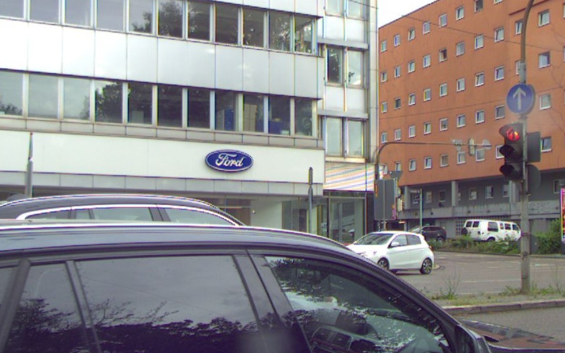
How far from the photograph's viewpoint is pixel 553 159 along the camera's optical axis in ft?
215

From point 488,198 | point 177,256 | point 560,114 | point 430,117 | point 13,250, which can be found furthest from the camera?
point 430,117

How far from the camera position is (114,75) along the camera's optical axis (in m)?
25.4

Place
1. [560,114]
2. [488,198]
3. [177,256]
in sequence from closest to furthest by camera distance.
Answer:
1. [177,256]
2. [560,114]
3. [488,198]

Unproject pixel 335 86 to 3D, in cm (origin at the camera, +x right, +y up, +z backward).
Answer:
(262, 440, -3462)

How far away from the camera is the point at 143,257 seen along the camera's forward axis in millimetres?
2081

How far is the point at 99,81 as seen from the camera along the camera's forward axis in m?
27.9

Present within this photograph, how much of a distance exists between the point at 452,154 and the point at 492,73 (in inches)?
377

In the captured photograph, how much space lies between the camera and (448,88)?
78304 millimetres

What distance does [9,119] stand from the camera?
76.3 feet

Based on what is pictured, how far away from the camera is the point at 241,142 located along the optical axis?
90.4 feet

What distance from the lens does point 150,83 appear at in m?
26.1

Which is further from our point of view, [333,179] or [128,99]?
[333,179]

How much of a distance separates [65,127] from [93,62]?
2.63m

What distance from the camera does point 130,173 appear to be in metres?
25.3

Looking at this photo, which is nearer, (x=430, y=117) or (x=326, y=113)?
(x=326, y=113)

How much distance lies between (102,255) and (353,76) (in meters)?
34.8

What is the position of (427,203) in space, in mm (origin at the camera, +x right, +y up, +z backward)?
(16733, -3087, -80046)

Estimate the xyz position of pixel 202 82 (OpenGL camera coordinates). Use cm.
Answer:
(-329, 367, -2687)

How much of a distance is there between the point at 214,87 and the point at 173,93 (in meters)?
2.43

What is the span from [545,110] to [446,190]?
18.5 m

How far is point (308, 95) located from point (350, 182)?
620cm

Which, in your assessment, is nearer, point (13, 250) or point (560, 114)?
point (13, 250)
